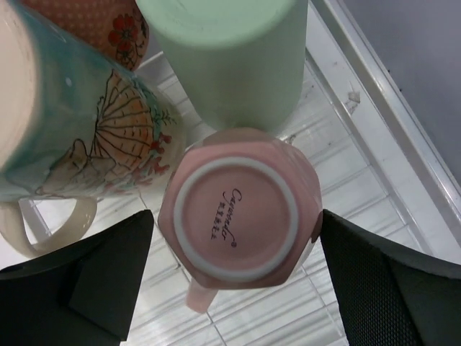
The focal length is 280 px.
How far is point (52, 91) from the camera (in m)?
0.091
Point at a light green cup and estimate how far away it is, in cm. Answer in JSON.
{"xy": [234, 52], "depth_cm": 9.8}
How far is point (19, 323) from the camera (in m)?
0.061
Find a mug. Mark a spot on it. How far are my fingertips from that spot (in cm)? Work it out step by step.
Where the fingertips would meet: at (233, 211), depth ≈ 14.9 cm
Mug: at (240, 214), depth ≈ 10.9 cm
Forward = object depth - fingertip depth = 10.9 - 14.9 = -4.0 cm
Right of the fingertips ≈ 0.3 cm
Down from the fingertips ≈ -0.4 cm
Distance = √(forward² + right² + down²) = √((-4.0)² + 0.3² + (-0.4)²) = 4.0 cm
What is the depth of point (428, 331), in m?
0.065
